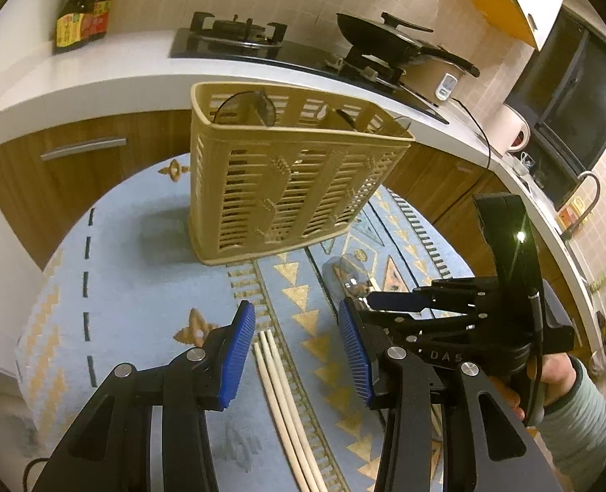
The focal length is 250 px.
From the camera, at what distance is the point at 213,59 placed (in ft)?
0.922

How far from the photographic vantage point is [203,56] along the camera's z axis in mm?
273

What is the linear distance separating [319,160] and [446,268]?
29.3 cm

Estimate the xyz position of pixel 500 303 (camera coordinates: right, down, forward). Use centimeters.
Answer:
(14.6, 4.2, 14.1)

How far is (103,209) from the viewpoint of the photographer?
0.703 feet

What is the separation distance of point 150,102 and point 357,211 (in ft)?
0.935

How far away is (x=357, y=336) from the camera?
3.55 inches

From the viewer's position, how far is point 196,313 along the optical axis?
0.198 m

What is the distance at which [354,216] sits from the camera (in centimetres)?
28.9

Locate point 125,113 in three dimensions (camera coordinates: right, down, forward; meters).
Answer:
(-0.218, -0.164, 0.222)

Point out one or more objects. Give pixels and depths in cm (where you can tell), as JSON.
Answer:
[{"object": "gas hob", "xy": [232, 34], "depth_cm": 38.5}, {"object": "round blue patterned cloth", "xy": [142, 283], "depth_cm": 19.3}, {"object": "beige slatted utensil basket", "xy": [285, 186], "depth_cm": 17.8}, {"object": "wok", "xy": [384, 34]}, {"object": "white counter", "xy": [105, 82]}, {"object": "kettle", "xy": [510, 123]}]

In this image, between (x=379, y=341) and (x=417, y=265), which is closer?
(x=379, y=341)

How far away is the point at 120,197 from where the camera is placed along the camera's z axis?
0.231 meters

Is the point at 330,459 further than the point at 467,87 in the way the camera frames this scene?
No

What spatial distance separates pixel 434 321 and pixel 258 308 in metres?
0.148

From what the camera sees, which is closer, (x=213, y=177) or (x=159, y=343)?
(x=213, y=177)

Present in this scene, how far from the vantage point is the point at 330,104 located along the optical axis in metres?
0.214

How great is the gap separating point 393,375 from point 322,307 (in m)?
0.174
